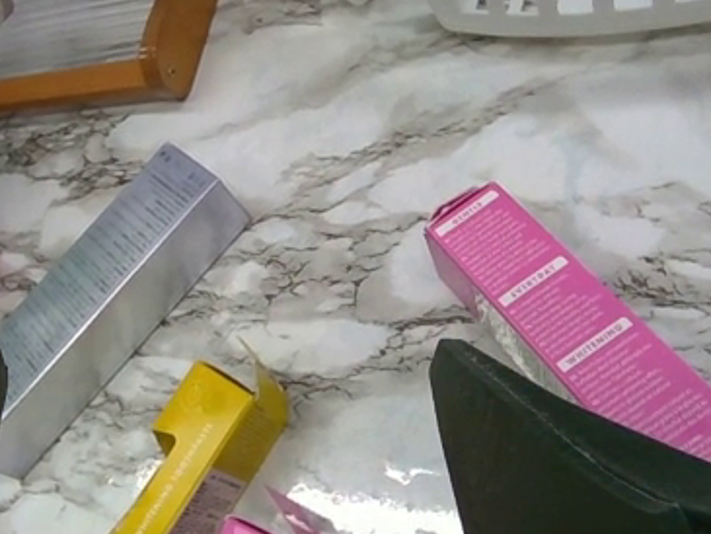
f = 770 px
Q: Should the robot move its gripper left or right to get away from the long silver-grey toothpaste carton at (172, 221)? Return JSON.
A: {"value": "right"}
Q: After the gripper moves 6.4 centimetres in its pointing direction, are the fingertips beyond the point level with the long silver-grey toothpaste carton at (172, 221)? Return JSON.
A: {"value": false}
